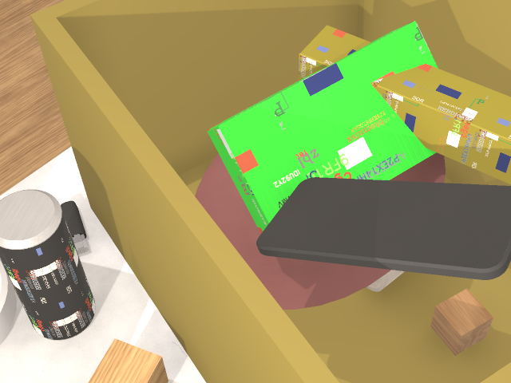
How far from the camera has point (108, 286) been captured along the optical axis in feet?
2.290

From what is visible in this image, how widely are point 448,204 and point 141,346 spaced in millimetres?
289

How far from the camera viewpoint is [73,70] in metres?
0.544

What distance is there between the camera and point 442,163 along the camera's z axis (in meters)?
0.624

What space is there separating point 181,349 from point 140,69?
0.738ft

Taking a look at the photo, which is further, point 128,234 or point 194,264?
point 128,234

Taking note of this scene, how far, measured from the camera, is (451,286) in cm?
68.0

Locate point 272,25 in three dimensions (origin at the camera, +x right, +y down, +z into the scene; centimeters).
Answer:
(1.5, -14.2, 70.7)

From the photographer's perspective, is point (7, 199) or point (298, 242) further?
point (7, 199)

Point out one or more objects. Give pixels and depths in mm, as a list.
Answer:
- box (324, 127): 577 mm
- block (461, 321): 624 mm

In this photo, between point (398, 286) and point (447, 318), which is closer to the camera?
point (447, 318)

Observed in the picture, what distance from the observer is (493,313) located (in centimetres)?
66.2

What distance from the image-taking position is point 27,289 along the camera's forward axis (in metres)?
0.605

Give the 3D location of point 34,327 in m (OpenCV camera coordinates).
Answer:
(-0.177, 0.109, 0.661)

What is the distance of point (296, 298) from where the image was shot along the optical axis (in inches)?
23.91

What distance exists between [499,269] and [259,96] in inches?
14.49

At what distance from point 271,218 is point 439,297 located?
18.9 cm

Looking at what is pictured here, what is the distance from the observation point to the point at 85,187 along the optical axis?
72.4 centimetres
